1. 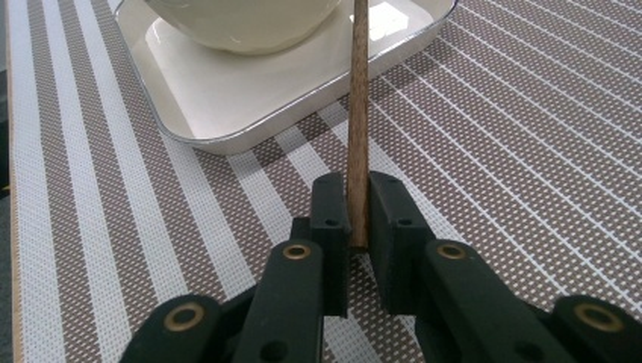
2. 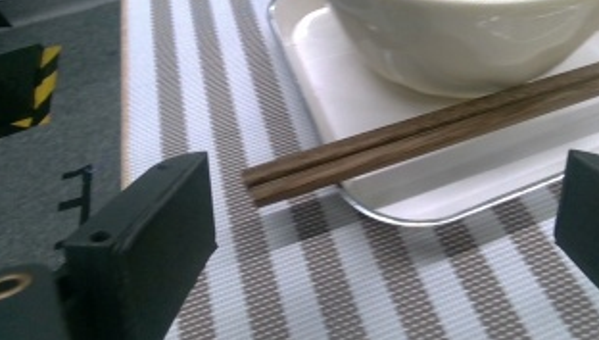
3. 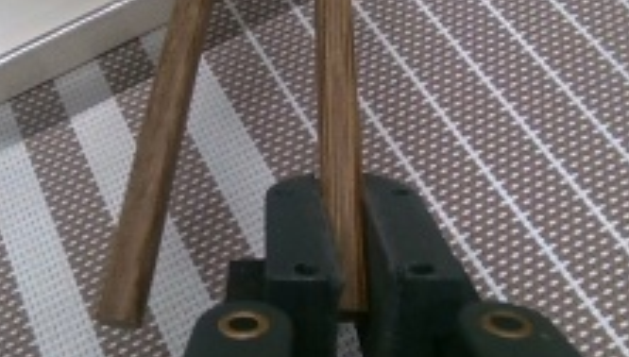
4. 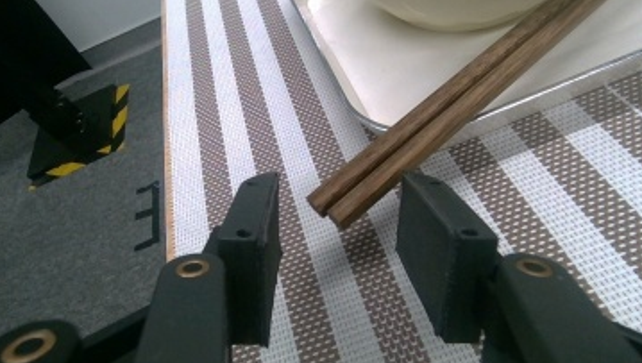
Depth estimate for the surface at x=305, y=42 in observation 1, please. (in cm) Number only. 17.2
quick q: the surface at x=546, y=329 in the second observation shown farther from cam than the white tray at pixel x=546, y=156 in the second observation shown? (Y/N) N
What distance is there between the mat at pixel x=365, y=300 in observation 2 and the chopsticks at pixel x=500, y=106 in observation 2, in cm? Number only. 8.1
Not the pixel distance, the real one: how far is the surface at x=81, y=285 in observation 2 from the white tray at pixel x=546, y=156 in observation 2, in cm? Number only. 15.0
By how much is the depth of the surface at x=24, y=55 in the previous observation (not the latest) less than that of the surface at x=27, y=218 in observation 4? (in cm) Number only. 90.7
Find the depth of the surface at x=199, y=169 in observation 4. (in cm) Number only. 16.0
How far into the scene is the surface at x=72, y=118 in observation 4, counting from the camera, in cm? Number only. 115.0
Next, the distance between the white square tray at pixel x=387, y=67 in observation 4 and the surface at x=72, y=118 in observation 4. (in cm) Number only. 127.7
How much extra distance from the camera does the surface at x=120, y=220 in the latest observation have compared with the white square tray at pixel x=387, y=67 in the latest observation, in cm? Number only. 78.3
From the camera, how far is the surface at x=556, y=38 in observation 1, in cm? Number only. 15.1
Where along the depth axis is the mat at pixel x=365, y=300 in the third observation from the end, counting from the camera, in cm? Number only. 13.4
